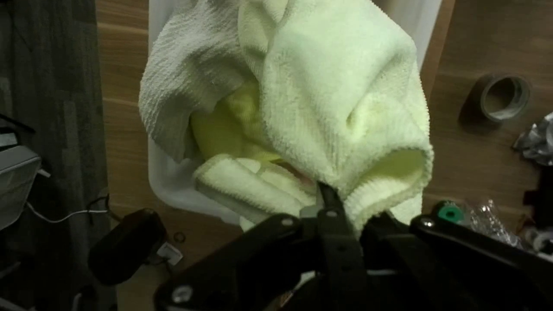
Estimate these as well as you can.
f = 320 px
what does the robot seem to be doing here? it seems to be moving a pale cloth into or out of a white bin.
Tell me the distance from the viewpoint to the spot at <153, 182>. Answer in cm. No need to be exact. approx. 39 cm
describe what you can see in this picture a black gripper is at a bunched pale yellow cloth over a white bin with more cloths, on a wood-look surface with a roll of tape and other odds and ends around it.
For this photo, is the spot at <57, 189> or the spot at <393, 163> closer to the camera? the spot at <393, 163>
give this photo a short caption gripper handling pale cloths over a white bin
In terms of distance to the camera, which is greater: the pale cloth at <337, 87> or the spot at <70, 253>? the spot at <70, 253>
